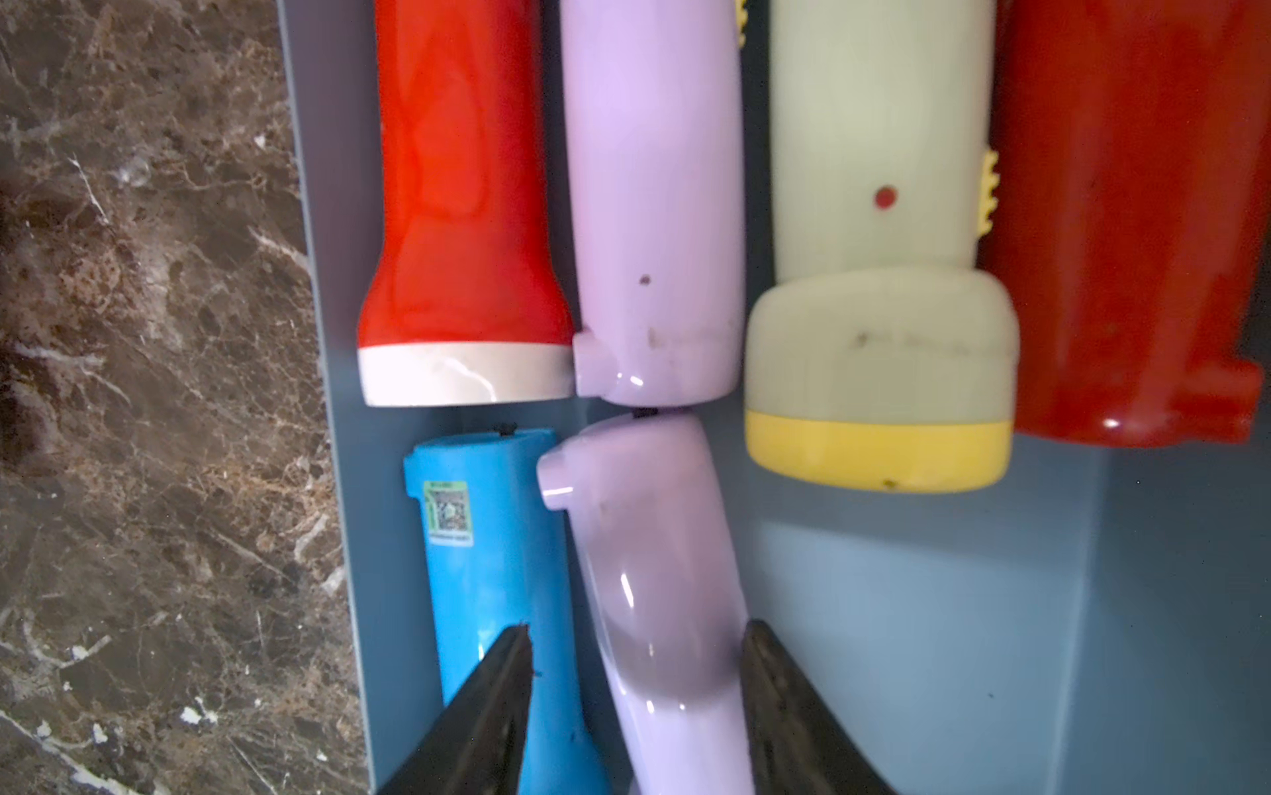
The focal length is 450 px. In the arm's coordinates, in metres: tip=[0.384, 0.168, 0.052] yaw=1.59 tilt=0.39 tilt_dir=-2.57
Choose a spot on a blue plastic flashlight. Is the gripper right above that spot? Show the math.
Blue plastic flashlight: at (495, 550)
Spot straight below the gripper: (636, 649)
Offset right in the image ≈ -0.037 m
Offset up in the image ≈ 0.013 m
Image right, in the arm's axes = (cos(yaw), sin(yaw)) = (cos(1.59), sin(1.59)) = (-0.019, 1.000)
Image up, in the arm's axes = (-sin(yaw), cos(yaw)) = (-1.000, -0.019)
Move = offset right × image right + offset up × image up = -0.037 × (-0.019, 1.000) + 0.013 × (-1.000, -0.019) = (-0.012, -0.037) m
Target = tip + move = (0.384, 0.168) + (-0.012, -0.037) = (0.372, 0.131) m
Length of the move = √((-0.012)² + (-0.037)²) = 0.039 m
Lined up (within 0.02 m)? 0.039 ≥ 0.02, so no
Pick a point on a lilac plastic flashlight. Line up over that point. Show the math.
Lilac plastic flashlight: at (654, 206)
Spot straight below the gripper: (636, 649)
Offset right in the image ≈ 0.003 m
Offset up in the image ≈ 0.084 m
Image right, in the arm's axes = (cos(yaw), sin(yaw)) = (cos(1.59), sin(1.59)) = (-0.019, 1.000)
Image up, in the arm's axes = (-sin(yaw), cos(yaw)) = (-1.000, -0.019)
Move = offset right × image right + offset up × image up = 0.003 × (-0.019, 1.000) + 0.084 × (-1.000, -0.019) = (-0.084, 0.001) m
Target = tip + move = (0.384, 0.168) + (-0.084, 0.001) = (0.300, 0.169) m
Length of the move = √((-0.084)² + 0.001²) = 0.084 m
Lined up to begin with (within 0.02 m)? 0.084 ≥ 0.02, so no
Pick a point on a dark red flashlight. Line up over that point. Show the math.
Dark red flashlight: at (1114, 240)
Spot straight below the gripper: (636, 649)
Offset right in the image ≈ 0.077 m
Offset up in the image ≈ 0.077 m
Image right, in the arm's axes = (cos(yaw), sin(yaw)) = (cos(1.59), sin(1.59)) = (-0.019, 1.000)
Image up, in the arm's axes = (-sin(yaw), cos(yaw)) = (-1.000, -0.019)
Move = offset right × image right + offset up × image up = 0.077 × (-0.019, 1.000) + 0.077 × (-1.000, -0.019) = (-0.078, 0.076) m
Target = tip + move = (0.384, 0.168) + (-0.078, 0.076) = (0.306, 0.244) m
Length of the move = √((-0.078)² + 0.076²) = 0.109 m
Lined up to begin with (within 0.02 m)? 0.109 ≥ 0.02, so no
